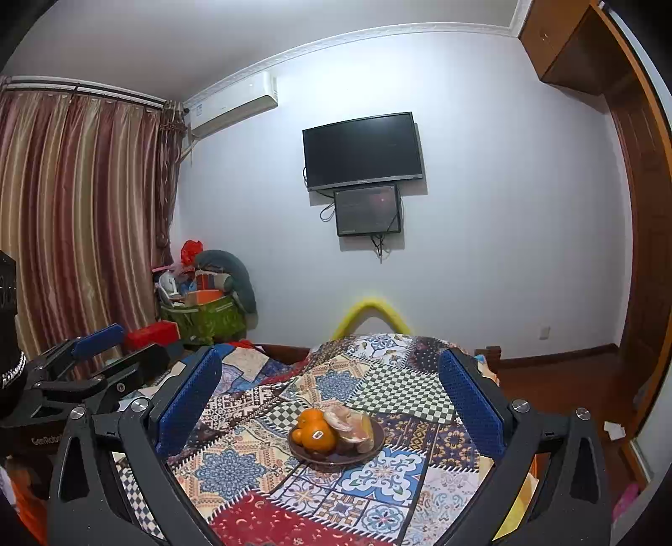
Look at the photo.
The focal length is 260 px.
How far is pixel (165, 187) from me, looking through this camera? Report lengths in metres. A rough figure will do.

~1.9 metres

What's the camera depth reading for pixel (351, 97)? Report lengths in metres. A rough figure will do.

~1.4 metres

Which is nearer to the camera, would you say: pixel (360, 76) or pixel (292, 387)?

pixel (292, 387)

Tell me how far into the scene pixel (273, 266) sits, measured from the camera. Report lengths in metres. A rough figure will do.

~1.9 metres

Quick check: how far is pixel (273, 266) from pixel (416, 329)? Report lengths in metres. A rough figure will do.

~1.1 metres

